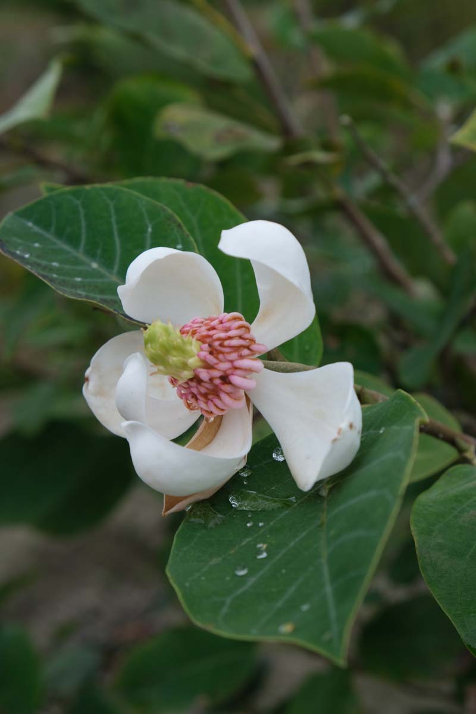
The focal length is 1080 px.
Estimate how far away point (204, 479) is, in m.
0.319
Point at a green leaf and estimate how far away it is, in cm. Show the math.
Location: (298, 542)
Endpoints: (202, 625), (422, 417)
Size in pixels = √((422 − 202)² + (625 − 417)²) = 303 px
Real size ≈ 8.4 cm
Depth = focal length × real size / size in pixels = 1080 × 8.4 / 303 = 29.9 cm
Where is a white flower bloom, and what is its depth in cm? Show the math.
Location: (225, 428)
Endpoints: (179, 250), (301, 488)
Size in pixels = √((301 − 179)² + (488 − 250)²) = 267 px
Real size ≈ 8.5 cm
Depth = focal length × real size / size in pixels = 1080 × 8.5 / 267 = 34.4 cm
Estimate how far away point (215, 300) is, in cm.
36.4
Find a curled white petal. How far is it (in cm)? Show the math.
Location: (190, 462)
Endpoints: (134, 464), (250, 446)
Size in pixels = √((250 − 134)² + (464 − 446)²) = 117 px
Real size ≈ 3.4 cm
Depth = focal length × real size / size in pixels = 1080 × 3.4 / 117 = 31.4 cm
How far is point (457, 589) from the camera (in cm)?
33.1
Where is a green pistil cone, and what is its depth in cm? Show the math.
Location: (172, 350)
Endpoints: (147, 328), (193, 372)
Size in pixels = √((193 − 147)² + (372 − 328)²) = 64 px
Real size ≈ 2.0 cm
Depth = focal length × real size / size in pixels = 1080 × 2.0 / 64 = 33.8 cm
